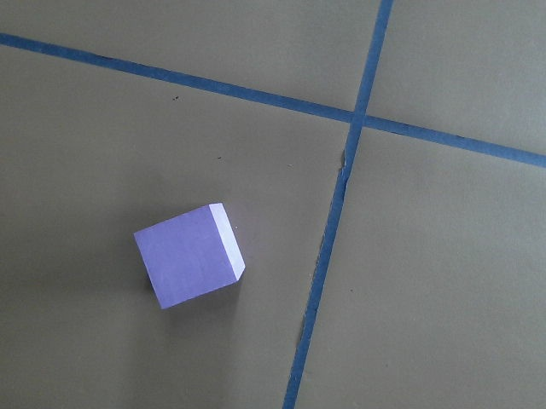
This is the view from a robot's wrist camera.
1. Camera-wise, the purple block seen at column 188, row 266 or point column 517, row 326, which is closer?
The purple block seen at column 188, row 266, I think.
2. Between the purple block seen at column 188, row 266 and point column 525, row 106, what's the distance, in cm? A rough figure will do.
About 31 centimetres, straight-line.
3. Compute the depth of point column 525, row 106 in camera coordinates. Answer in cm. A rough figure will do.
34 centimetres from the camera.
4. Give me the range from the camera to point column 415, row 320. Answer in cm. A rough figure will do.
Its depth is about 34 centimetres.
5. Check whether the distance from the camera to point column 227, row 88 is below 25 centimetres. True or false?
false
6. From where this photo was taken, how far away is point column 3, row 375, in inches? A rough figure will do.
Point column 3, row 375 sits about 14 inches away.
